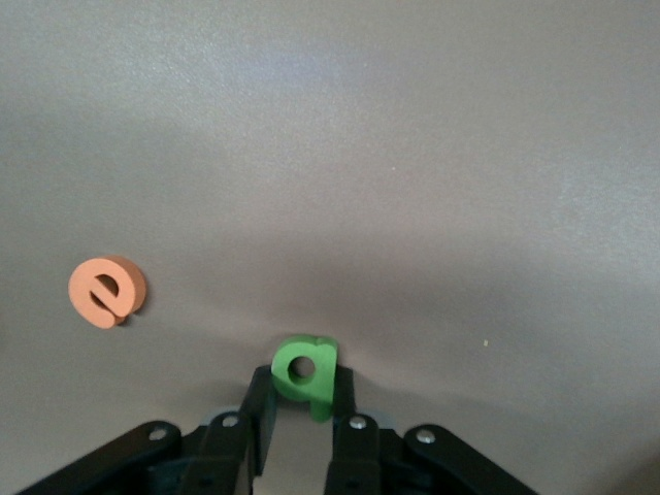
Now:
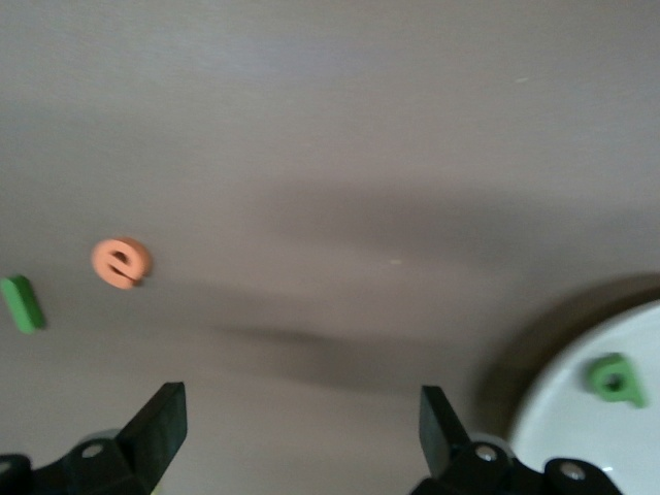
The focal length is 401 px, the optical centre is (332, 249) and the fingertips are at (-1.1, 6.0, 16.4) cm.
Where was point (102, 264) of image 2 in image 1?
[83, 292]
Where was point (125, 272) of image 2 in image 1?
[110, 306]
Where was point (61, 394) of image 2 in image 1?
out of view
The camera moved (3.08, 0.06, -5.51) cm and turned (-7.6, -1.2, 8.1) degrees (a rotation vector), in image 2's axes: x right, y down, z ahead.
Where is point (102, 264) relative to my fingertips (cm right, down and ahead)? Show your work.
In image 1: (83, 292)
Lens distortion: small
Without the rotation = (83, 292) rotated by (7.6, 1.2, -8.1) degrees = (102, 272)
Disparity in y = 272 − 264 = 8 px, too small to triangulate
Depth ≈ 20.8 cm
Right of the camera ≈ -12.1 cm
Down from the camera ≈ 0.8 cm
From the fingertips = (right, down, depth) − fingertips = (-12.1, 0.8, 20.8) − (-1.1, 6.0, 16.4) = (-11.0, -5.2, 4.4) cm
Would closing now pinch that exact spot? no
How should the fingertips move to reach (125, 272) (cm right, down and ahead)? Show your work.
In image 1: (110, 306)
Lens distortion: small
Without the rotation = (110, 306) rotated by (7.6, 1.2, -8.1) degrees = (130, 282)
Disparity in y = 282 − 272 = 10 px
Pixels from centre = 282 − 249 = 33 px
Depth = (focal length × move down − pixels from centre × move ahead) / disparity = (401 × 0.06 − 33 × (-5.51)) / 10 = (24.06 − (-181.83)) / 10 = 205.89 / 10 = 20.6 cm
Right of the camera ≈ -10.8 cm
Down from the camera ≈ 1.2 cm
From the fingertips = (right, down, depth) − fingertips = (-10.8, 1.2, 20.6) − (-1.1, 6.0, 16.4) = (-9.7, -4.8, 4.2) cm
Would closing now pinch that exact spot? no
